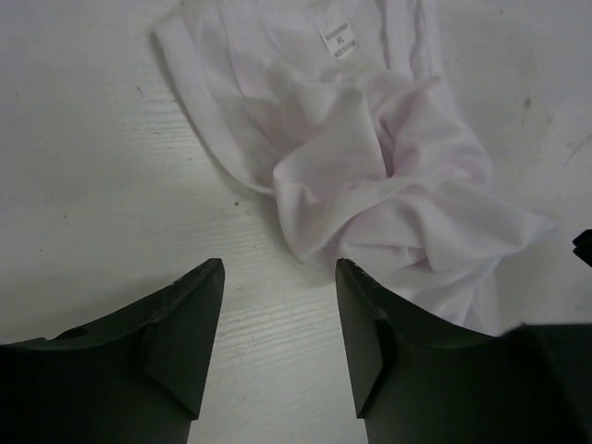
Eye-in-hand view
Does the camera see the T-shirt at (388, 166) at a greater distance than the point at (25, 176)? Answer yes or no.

Yes.

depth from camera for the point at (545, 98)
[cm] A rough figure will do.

Roughly 31 centimetres.

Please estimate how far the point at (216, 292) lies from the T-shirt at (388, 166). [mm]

Roughly 116 millimetres.

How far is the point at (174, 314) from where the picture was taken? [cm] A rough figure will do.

Roughly 9 centimetres.

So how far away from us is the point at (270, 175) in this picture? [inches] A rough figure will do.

Roughly 8 inches.

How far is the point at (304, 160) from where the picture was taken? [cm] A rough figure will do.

Roughly 19 centimetres.

